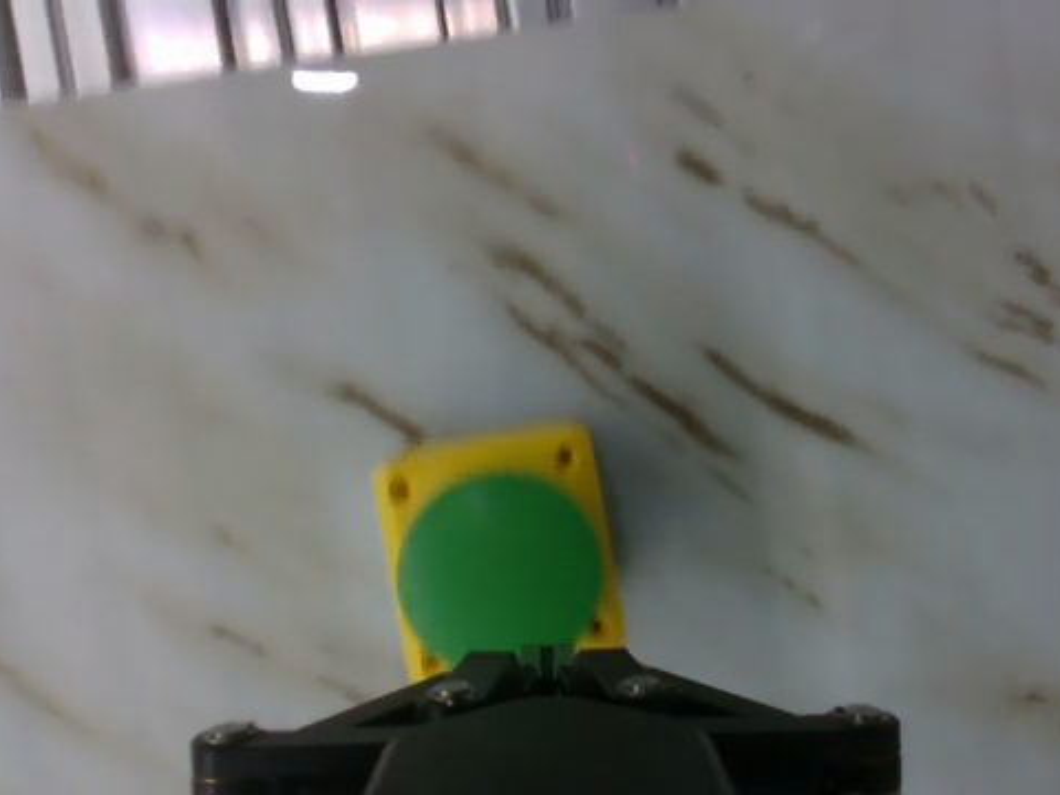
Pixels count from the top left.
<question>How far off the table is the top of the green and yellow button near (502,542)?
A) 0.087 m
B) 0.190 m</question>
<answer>A</answer>
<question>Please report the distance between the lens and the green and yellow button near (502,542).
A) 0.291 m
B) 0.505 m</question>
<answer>A</answer>
